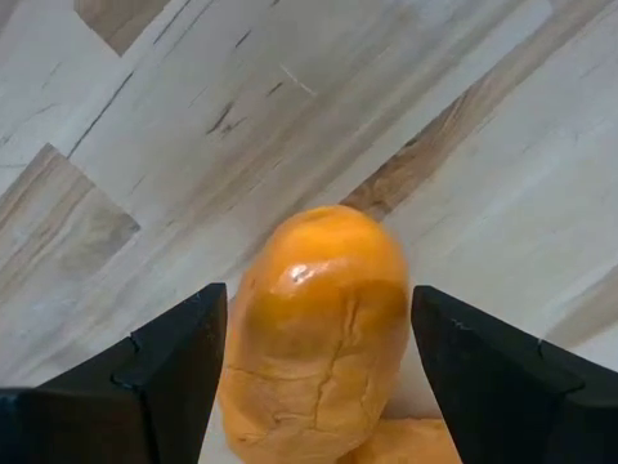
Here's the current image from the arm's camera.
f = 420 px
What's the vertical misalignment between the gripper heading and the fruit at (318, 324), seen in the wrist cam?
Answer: 0.6 cm down.
